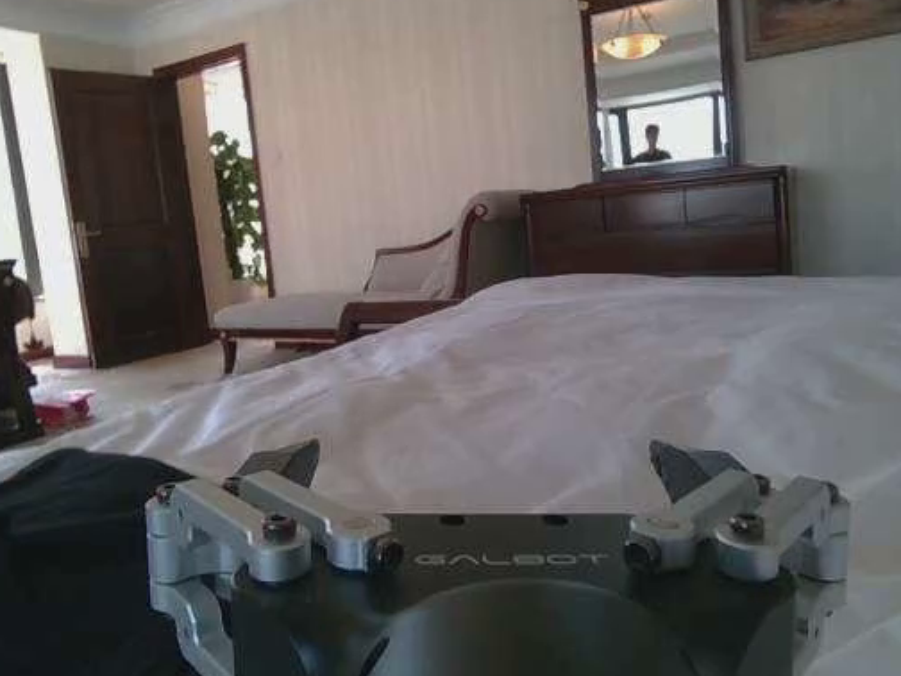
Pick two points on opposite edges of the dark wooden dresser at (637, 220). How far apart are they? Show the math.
Physical size ≈ 112.1 cm
Edges: (526, 220), (787, 220)
Size in pixels = 787 - 526 = 261 px
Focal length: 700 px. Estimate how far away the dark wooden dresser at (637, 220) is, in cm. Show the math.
Depth = focal length · physical size / size in pixels = 700 · 112.1 / 261 = 300.7 cm
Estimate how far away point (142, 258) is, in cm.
495.7
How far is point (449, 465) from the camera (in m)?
0.560
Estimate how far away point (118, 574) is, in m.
0.385
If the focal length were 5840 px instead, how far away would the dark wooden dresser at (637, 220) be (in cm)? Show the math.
Depth = focal length · physical size / size in pixels = 5840 · 112.1 / 261 = 2508.3 cm
